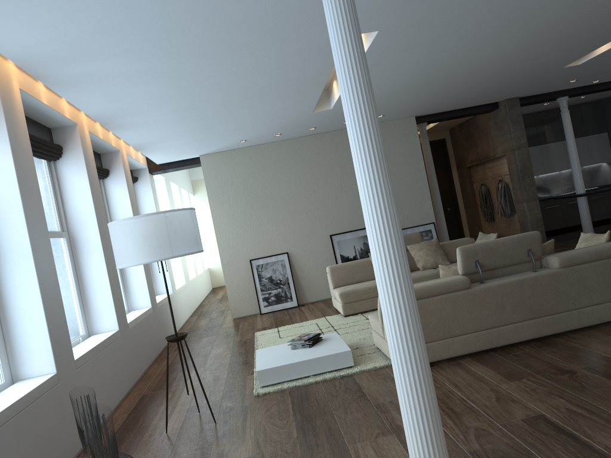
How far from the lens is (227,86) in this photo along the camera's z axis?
5568 mm

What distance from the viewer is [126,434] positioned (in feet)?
14.4

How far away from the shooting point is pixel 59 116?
214 inches

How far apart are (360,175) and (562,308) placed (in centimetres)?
301

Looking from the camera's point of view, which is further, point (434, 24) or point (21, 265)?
point (434, 24)

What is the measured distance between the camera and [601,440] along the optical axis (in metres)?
2.77

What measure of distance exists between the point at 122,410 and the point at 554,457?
12.8 feet

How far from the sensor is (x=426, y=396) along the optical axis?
2540 mm

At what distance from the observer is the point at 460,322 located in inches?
179

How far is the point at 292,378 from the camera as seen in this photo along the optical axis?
4.87 metres

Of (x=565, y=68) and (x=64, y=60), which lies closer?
(x=64, y=60)

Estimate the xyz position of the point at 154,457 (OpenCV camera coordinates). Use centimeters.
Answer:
(-107, 162, 376)

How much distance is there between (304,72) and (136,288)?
13.4 ft

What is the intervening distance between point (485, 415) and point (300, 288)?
6358mm

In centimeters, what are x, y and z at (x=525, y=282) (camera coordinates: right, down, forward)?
(192, 46, 460)

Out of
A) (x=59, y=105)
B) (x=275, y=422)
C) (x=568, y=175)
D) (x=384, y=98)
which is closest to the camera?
(x=275, y=422)

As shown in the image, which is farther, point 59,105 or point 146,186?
point 146,186

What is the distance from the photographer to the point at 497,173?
36.4 ft

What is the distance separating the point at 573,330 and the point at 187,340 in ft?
18.3

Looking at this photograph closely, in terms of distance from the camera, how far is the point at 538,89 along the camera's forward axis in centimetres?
961

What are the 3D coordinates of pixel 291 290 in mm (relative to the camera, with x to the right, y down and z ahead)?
(-250, 1092, 9450)

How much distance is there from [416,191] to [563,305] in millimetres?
5363

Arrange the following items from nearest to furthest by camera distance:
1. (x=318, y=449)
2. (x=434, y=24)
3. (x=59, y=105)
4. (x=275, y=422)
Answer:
1. (x=318, y=449)
2. (x=275, y=422)
3. (x=434, y=24)
4. (x=59, y=105)
